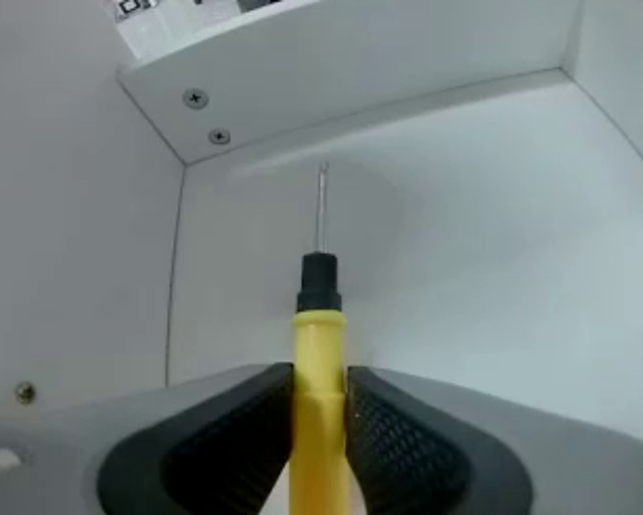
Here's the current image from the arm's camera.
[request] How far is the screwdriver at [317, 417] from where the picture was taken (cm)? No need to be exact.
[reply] 11 cm.
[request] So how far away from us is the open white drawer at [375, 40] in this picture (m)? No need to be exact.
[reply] It's roughly 0.15 m from the lens.
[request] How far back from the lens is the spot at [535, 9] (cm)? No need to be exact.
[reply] 13 cm or so.
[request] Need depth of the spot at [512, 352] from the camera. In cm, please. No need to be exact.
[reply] Roughly 13 cm.
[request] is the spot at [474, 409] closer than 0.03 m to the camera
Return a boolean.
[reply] false
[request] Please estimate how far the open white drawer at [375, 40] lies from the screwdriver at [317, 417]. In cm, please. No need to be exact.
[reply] Around 18 cm, point to point.
